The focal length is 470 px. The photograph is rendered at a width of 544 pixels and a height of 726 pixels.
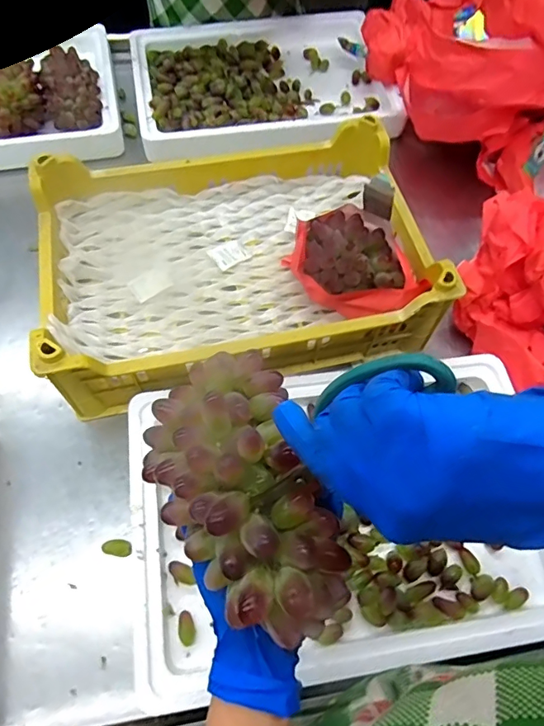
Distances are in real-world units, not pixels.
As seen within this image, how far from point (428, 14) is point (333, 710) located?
3.172 ft

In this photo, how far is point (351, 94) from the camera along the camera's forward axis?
2.633ft

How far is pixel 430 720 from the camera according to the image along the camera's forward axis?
0.202 meters

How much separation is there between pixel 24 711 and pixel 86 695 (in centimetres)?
5.6

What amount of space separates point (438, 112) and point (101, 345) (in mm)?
597

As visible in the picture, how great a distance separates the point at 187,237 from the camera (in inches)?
25.23

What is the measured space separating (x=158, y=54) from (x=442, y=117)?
499 millimetres

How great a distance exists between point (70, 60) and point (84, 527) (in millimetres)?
692

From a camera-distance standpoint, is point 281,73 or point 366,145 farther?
point 281,73

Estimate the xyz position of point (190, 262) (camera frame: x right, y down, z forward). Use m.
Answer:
(-0.108, -0.132, 0.621)

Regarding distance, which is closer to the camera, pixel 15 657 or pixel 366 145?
pixel 15 657

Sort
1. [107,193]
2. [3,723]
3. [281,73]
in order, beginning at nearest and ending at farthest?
[3,723], [107,193], [281,73]

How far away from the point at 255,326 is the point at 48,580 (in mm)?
359

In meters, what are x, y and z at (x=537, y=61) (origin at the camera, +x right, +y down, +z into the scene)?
(0.329, -0.374, 0.588)

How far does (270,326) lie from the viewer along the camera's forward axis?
0.590 m

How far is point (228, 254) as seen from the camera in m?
0.624

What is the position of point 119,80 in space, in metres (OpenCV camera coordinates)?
(-0.277, -0.512, 0.853)

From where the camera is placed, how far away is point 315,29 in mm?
844

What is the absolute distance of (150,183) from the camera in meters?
0.637

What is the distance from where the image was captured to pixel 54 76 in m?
0.710

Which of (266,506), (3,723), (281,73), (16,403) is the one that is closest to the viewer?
(266,506)

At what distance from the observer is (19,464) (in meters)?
0.538

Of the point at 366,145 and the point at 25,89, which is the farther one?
the point at 25,89
